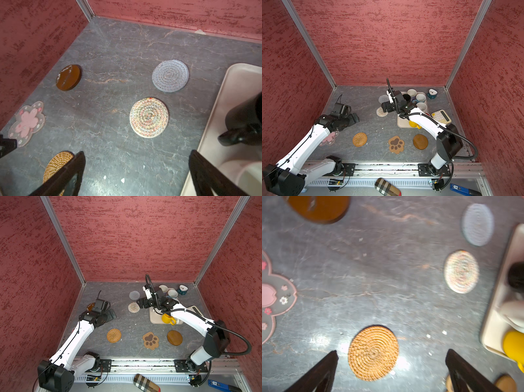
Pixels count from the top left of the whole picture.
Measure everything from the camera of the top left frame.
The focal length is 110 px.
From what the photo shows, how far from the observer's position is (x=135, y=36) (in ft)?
1.440

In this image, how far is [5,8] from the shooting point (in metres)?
0.390

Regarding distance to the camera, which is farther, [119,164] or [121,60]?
[121,60]

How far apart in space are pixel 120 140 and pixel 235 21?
46.0cm

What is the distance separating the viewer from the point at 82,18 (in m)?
0.607

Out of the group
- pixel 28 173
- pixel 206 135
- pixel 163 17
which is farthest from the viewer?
pixel 163 17

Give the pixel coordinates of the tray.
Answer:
[224, 105]

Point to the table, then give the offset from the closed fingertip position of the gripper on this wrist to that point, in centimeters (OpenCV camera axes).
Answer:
(116, 50), offset (-6.0, -22.5, 34.4)

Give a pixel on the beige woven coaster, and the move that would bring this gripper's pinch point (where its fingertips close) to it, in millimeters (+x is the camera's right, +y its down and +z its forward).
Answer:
(149, 116), offset (47, 0, 205)

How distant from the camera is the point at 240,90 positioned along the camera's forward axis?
0.259 meters

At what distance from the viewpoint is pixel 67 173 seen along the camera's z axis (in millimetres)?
76

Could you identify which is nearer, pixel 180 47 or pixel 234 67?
pixel 234 67

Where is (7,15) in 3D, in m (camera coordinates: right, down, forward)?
(-0.435, -0.271, 0.400)

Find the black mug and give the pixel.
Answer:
(260, 118)

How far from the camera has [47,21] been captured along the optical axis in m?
0.493

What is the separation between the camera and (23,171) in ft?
1.183

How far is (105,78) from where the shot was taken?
0.402m

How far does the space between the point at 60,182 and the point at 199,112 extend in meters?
0.297

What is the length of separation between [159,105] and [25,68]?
58.5 centimetres

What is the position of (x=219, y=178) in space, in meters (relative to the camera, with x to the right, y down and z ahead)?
(0.051, 0.043, 0.062)

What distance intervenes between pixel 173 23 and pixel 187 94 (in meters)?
0.286
